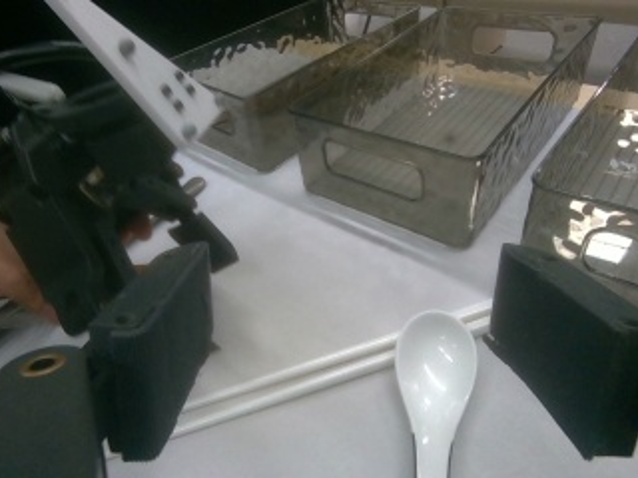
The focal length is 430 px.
which one is more distant point (403,210) or point (399,371)

point (403,210)

For this image, determine the depth of point (278,132).

around 15.5 inches

How far is point (389,116) from where the picture was taken?

around 17.8 inches

Straight-line distance, point (389,116) to point (94,200)?

around 13.3 inches

Find out if point (597,355) is farther than 6 inches from the camera
Answer yes or no.

no

Checking: how far is point (451,241) from my camera right now?

around 12.0 inches

how far away is point (451,241) from point (278,132)

around 7.3 inches

depth of point (94,200)

around 7.3 inches

